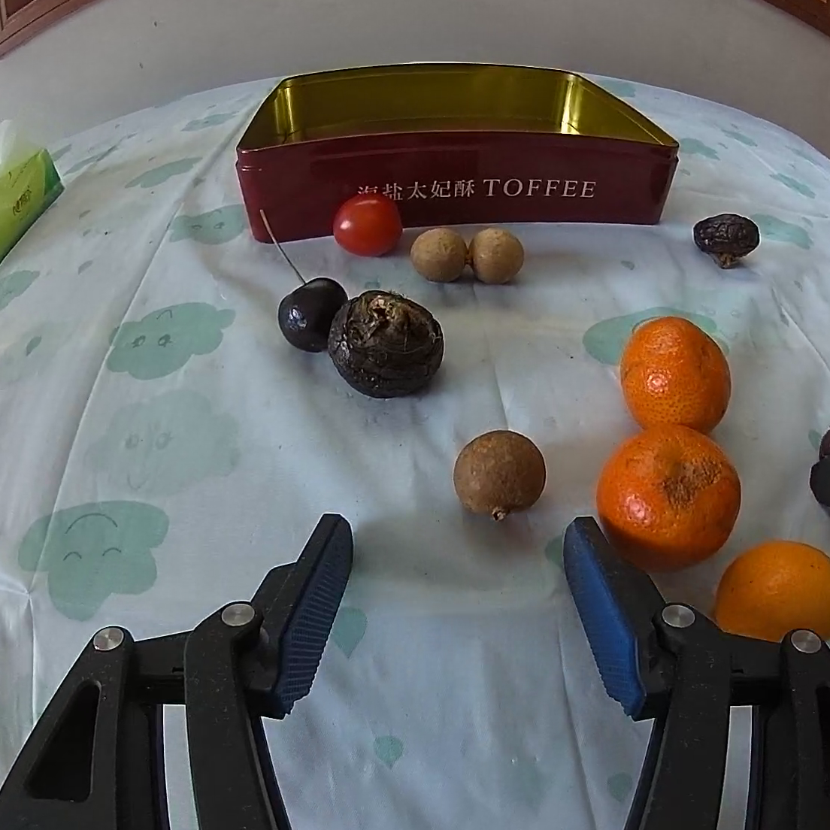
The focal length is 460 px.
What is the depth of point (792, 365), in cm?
17.8
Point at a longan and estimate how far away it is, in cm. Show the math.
Pixel: (498, 474)
Edges: (454, 490), (542, 457)
Size in the image = sqrt((542 - 454)^2 + (490 - 457)^2) = 94 px
Physical size: about 2.6 cm
Distance from the camera = focal length * physical size / size in the image = 460 * 2.6 / 94 = 12.7 cm
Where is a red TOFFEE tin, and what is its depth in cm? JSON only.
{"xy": [454, 189], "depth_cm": 20.7}
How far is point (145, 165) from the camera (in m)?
0.30
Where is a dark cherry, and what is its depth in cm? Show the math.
Pixel: (309, 313)
Edges: (294, 346), (323, 277)
Size in the image = sqrt((323 - 294)^2 + (346 - 277)^2) = 75 px
Physical size: about 2.7 cm
Distance from the camera = focal length * physical size / size in the image = 460 * 2.7 / 75 = 16.6 cm
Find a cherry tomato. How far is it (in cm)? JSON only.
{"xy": [366, 225], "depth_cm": 18.7}
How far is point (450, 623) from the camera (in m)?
0.11
